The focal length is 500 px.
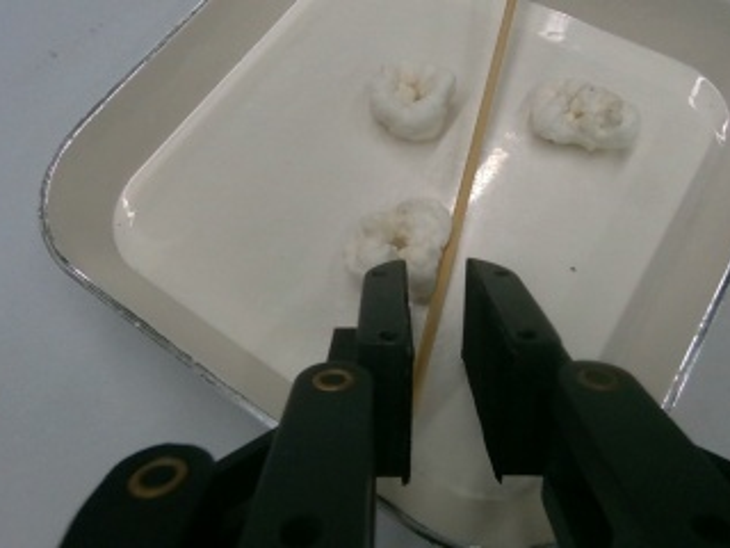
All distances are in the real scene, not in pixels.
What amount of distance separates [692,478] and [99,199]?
140mm

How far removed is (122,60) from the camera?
0.533ft

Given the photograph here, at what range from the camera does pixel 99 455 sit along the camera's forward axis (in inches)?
4.65

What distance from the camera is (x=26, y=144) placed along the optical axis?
0.504 feet

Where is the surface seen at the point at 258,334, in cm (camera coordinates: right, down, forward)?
(-2.6, 1.5, 12.3)

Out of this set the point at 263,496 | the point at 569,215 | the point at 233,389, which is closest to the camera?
the point at 263,496

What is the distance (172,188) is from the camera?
14.0cm

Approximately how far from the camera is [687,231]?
4.71 inches

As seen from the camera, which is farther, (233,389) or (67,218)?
(67,218)

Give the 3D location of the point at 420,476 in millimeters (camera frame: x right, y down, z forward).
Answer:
(12, 44, 107)

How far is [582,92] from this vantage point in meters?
0.128

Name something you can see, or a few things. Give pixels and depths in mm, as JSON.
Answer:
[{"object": "thin wooden skewer", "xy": [473, 172], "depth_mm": 132}]

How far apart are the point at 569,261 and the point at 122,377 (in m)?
0.114

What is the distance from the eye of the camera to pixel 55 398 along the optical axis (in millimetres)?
124

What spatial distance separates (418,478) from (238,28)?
135mm

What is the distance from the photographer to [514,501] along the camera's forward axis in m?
0.104
